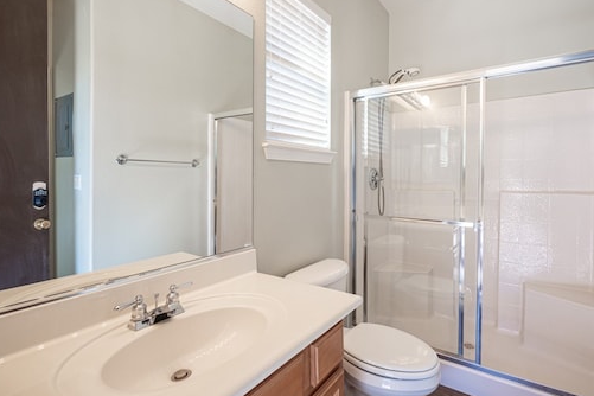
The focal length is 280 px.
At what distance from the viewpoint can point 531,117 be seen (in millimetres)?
2018

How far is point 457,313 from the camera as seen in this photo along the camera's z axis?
1915 millimetres

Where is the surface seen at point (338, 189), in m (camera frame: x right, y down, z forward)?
(0.31, -0.07, 2.03)

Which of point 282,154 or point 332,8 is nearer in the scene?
point 282,154

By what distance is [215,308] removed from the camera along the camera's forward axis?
3.28 ft

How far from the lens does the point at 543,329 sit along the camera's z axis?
188cm

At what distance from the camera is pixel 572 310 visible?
174 cm

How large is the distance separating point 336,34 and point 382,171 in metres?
1.08

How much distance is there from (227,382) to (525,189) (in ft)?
8.16

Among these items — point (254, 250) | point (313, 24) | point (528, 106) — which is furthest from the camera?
point (528, 106)

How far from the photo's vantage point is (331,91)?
1.86 metres

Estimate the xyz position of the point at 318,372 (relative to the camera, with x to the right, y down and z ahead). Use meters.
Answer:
(0.07, 0.53, 0.89)

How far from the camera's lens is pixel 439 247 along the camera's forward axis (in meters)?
2.07

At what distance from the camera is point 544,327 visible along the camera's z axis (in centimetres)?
188

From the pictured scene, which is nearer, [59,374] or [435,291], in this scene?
[59,374]

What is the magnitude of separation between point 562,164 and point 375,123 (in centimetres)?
146

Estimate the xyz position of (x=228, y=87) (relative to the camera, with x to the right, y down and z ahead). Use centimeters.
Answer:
(-29, -48, 124)

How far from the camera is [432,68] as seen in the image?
237cm

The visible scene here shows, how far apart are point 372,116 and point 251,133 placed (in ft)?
3.80

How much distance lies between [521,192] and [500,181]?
164 millimetres

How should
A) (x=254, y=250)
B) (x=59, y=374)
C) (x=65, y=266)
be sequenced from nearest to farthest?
1. (x=59, y=374)
2. (x=65, y=266)
3. (x=254, y=250)

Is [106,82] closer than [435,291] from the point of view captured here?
Yes

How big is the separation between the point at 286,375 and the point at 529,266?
2.28 metres
